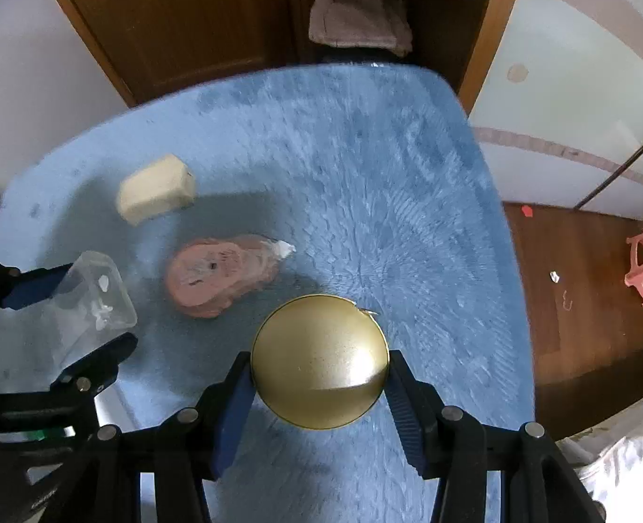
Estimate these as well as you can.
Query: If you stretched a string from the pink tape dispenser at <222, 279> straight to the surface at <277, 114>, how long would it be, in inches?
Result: approx. 5.7 inches
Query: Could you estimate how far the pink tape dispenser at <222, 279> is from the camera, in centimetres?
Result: approx. 15.7 centimetres
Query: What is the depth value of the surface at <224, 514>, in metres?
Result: approx. 0.124 metres
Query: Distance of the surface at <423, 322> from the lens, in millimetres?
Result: approx. 158 millimetres
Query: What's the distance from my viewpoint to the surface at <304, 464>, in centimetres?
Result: approx. 13.6 centimetres
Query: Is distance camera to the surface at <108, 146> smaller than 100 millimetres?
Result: no
